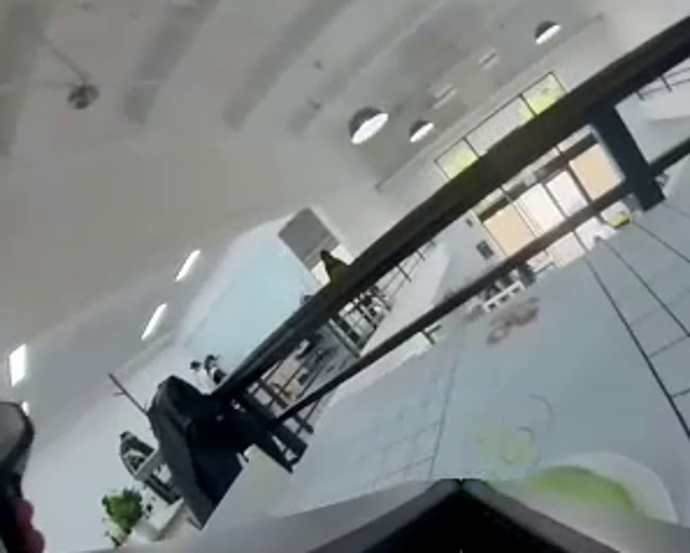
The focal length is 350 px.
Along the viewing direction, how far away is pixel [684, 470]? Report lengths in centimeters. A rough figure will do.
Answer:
15cm
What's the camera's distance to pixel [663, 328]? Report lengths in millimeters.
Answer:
268mm
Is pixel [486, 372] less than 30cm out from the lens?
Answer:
nope
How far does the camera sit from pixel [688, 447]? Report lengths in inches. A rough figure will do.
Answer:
6in
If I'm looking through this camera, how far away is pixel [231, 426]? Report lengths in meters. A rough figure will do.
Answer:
1.23m
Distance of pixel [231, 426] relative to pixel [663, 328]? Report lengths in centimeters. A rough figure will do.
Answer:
130cm
